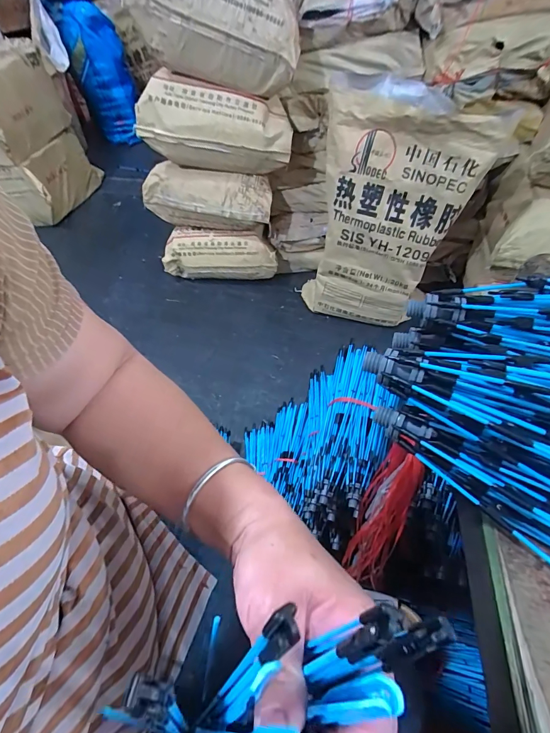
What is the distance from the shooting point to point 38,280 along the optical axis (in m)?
0.196

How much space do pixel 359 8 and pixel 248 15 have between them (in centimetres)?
33.8

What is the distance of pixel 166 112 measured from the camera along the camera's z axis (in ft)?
4.429

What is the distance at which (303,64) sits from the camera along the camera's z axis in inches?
51.79

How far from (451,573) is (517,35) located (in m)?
1.355

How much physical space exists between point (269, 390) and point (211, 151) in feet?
2.937

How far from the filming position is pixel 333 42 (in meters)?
1.212

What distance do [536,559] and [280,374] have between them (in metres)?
1.179

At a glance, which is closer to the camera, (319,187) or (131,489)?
(131,489)

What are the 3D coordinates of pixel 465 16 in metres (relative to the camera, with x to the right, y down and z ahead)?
(0.544, -1.000, 1.069)

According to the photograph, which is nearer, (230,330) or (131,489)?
(131,489)

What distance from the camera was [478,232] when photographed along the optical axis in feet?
5.282

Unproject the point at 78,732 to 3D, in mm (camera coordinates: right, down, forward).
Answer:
(-103, 192, 196)

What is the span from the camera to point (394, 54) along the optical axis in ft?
3.978

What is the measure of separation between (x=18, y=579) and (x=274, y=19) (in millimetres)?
1513

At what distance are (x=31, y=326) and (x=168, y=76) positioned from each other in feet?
5.159

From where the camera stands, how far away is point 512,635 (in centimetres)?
19.5

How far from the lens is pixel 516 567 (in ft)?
0.686

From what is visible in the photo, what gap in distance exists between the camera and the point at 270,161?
4.510 ft

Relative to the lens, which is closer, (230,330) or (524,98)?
(524,98)

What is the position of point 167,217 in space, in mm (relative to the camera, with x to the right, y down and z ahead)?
(-473, -659, 1651)

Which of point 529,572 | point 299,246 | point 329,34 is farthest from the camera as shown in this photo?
point 299,246

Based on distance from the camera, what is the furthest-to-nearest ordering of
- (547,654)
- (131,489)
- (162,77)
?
(162,77) > (131,489) > (547,654)
